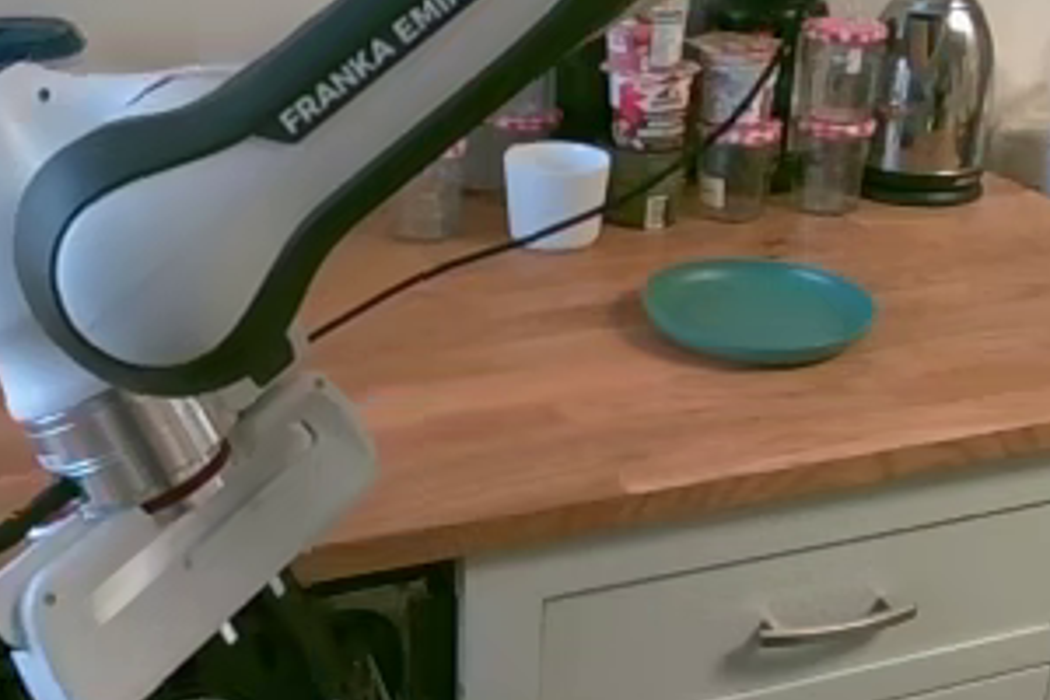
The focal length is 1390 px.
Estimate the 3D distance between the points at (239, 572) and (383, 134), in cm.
25.8
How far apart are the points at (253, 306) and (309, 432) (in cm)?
20.9
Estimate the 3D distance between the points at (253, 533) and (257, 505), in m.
0.013
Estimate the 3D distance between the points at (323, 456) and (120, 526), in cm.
11.4
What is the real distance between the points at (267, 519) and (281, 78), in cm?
25.9
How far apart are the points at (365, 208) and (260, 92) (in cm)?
5.1
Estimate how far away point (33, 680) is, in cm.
58.5
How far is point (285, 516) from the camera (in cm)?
65.4
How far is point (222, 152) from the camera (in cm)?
45.6
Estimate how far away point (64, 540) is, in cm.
58.5
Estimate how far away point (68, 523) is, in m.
0.595
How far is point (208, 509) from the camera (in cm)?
62.9
